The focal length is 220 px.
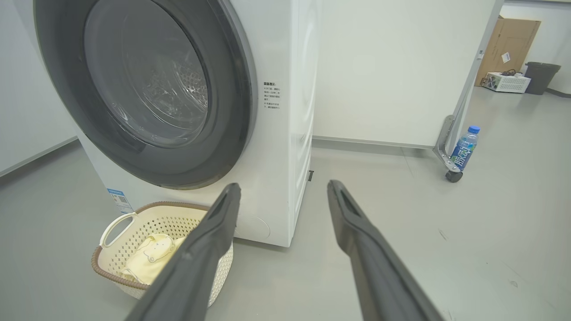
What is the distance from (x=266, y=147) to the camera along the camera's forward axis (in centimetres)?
44.5

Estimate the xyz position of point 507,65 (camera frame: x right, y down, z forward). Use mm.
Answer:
(2329, -967, 2210)

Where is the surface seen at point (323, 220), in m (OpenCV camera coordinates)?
(0.126, 0.202, 0.721)

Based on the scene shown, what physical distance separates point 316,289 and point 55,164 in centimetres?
132.5

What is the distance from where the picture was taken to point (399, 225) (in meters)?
0.70

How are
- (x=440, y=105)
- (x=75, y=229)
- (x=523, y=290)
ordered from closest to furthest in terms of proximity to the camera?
(x=523, y=290) → (x=75, y=229) → (x=440, y=105)

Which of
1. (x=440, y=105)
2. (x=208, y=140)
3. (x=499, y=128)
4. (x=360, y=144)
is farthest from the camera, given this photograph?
(x=499, y=128)

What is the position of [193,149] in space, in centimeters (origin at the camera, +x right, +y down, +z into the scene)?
(-19.1, -1.9, 46.5)

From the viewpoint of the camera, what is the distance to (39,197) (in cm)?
82.8

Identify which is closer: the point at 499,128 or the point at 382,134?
the point at 382,134

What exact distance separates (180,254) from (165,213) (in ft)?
2.03

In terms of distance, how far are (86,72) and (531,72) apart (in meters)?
3.36

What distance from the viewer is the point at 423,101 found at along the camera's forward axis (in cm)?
92.6

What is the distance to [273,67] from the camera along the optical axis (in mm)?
363

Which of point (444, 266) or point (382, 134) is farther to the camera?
point (382, 134)

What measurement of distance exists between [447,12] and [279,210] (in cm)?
90.0

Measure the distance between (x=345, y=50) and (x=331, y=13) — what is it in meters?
0.14

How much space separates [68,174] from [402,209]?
139.3 centimetres

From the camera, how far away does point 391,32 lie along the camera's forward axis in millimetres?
826

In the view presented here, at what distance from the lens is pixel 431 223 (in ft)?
2.32

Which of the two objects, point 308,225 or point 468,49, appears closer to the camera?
point 308,225

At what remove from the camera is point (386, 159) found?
3.432 ft

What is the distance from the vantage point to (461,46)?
31.61 inches
